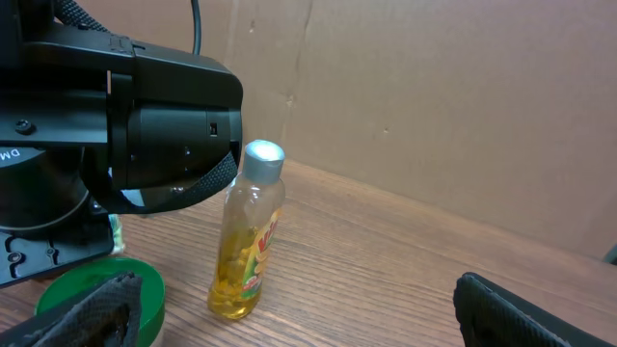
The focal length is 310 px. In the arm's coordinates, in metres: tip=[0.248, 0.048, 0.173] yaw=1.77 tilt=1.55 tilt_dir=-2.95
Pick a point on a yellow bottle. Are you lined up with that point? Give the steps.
Yellow bottle: at (255, 191)
Where the gripper would land if lowered vertically: below the picture
Error right in the picture ≈ -0.026 m
Error up in the picture ≈ 0.139 m
Picture right, in the arm's axes = (cos(yaw), sin(yaw)) = (cos(1.77), sin(1.77)) = (-0.198, 0.980)
Picture up, in the arm's axes = (-sin(yaw), cos(yaw)) = (-0.980, -0.198)
Move = error right * picture right + error up * picture up = -0.026 * (-0.198, 0.980) + 0.139 * (-0.980, -0.198) = (-0.131, -0.053) m
Target = tip + move = (0.248, 0.048) + (-0.131, -0.053) = (0.117, -0.005) m
Length of the move = sqrt((-0.131)^2 + (-0.053)^2) = 0.141 m
Lined up (within 0.02 m)? 0.141 >= 0.02, so no
